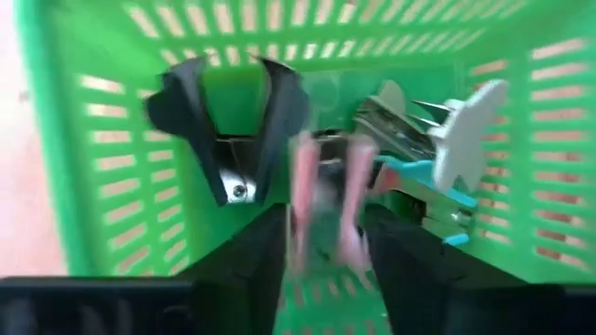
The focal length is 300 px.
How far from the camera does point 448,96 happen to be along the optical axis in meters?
0.132

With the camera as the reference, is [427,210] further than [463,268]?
Yes

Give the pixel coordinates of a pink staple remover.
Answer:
(325,201)

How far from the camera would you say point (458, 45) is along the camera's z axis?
12.4 cm

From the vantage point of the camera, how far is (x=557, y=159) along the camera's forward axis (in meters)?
0.103

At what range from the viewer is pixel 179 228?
0.112 meters

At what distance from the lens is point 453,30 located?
0.378ft

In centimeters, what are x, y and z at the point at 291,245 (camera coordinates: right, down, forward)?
(-0.3, 2.6, 10.5)

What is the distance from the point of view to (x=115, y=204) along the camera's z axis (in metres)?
0.076

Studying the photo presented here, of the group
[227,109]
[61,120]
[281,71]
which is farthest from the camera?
[227,109]

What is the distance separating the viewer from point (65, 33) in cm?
6.1

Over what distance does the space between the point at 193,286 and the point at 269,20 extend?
0.076 metres

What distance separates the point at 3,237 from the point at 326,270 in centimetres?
12.9

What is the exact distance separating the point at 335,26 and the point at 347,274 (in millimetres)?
100

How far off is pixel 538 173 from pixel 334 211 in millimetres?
77

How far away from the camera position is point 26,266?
11.9 cm

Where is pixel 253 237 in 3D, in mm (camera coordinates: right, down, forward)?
(-12, 17, 77)

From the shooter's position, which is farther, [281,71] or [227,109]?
[227,109]
